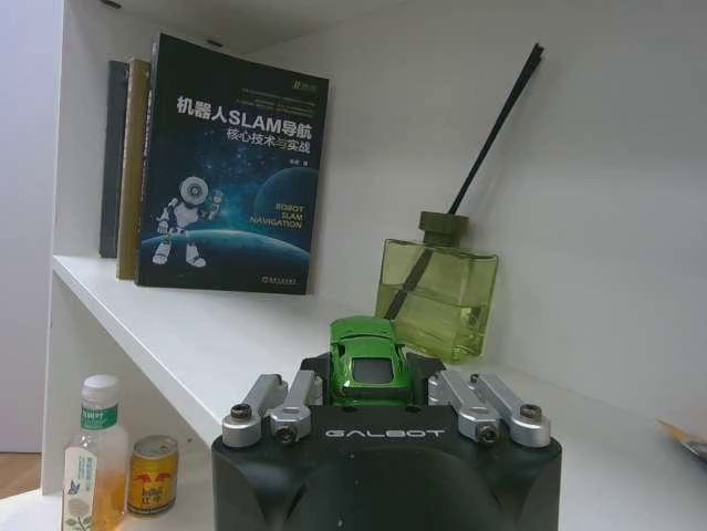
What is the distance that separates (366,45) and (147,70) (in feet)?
0.77

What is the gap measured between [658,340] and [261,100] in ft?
1.42

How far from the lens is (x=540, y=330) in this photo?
13.27 inches

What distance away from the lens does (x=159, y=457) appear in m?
0.58

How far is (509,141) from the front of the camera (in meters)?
0.36

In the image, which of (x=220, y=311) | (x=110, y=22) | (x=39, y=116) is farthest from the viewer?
(x=39, y=116)

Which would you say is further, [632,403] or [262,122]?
[262,122]

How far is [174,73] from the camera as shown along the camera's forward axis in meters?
0.45

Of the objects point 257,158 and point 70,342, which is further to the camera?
point 70,342

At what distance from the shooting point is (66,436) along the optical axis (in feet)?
1.99

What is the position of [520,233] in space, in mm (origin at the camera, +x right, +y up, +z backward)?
(134, 25, -349)

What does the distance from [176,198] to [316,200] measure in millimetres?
161

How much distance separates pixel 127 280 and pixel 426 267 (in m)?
0.33

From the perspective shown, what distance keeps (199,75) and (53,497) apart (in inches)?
23.89

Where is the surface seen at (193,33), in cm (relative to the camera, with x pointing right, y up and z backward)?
(-22.6, 32.8, -60.6)

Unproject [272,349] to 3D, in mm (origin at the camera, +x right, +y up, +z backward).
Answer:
(-60, -62, -322)

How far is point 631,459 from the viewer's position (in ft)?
0.74

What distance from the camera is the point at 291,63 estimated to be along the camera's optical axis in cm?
57.7

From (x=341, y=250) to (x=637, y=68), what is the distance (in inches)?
12.45

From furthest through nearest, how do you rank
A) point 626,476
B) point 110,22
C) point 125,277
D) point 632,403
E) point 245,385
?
point 110,22 > point 125,277 > point 632,403 > point 245,385 > point 626,476

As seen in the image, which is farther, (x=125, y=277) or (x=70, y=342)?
(x=70, y=342)

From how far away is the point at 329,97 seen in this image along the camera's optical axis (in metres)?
0.52

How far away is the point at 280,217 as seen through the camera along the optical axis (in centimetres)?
50.5
